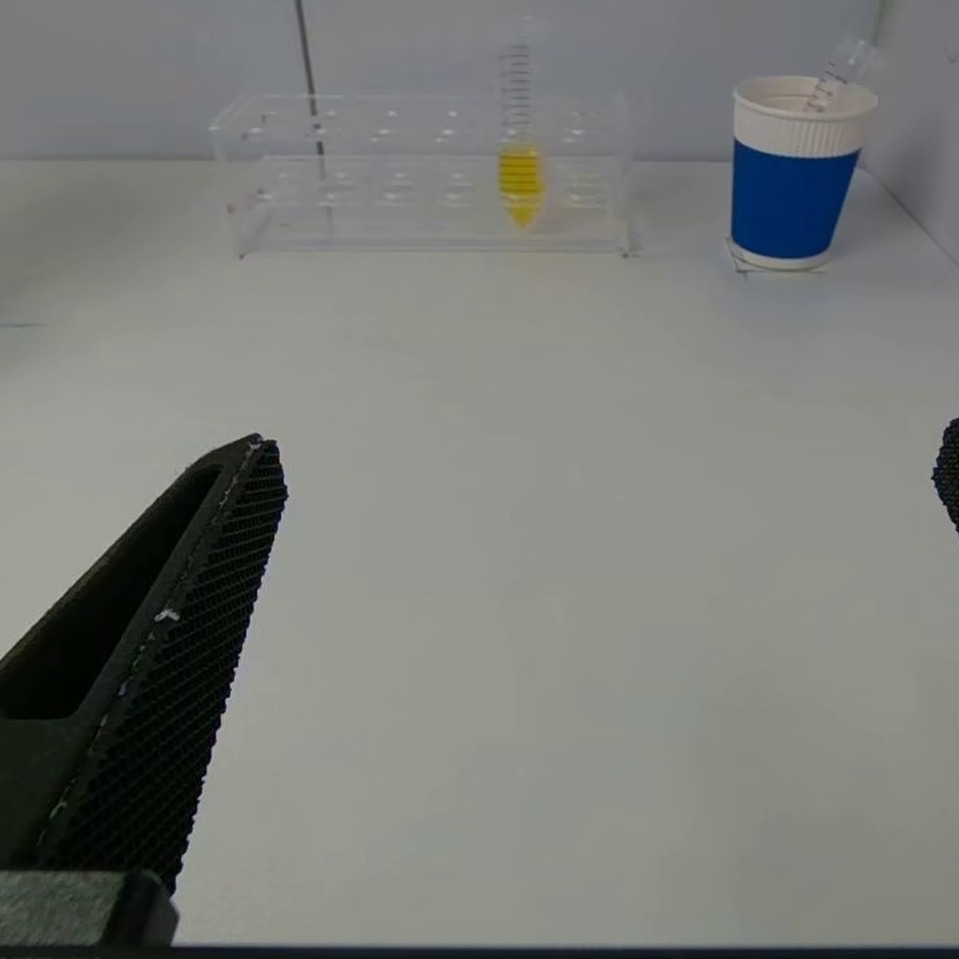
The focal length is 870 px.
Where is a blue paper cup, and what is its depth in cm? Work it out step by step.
Pixel: (794, 144)
Edge pixels: (801, 267), (806, 77)
Size in pixels = sqrt((806 - 801)**2 + (267 - 77)**2) = 190 px
True size ~ 10.8 cm
Distance = focal length * true size / size in pixels = 870 * 10.8 / 190 = 49.5 cm
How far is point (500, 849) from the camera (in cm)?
22.7
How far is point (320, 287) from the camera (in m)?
0.484
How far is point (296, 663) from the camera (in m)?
0.274
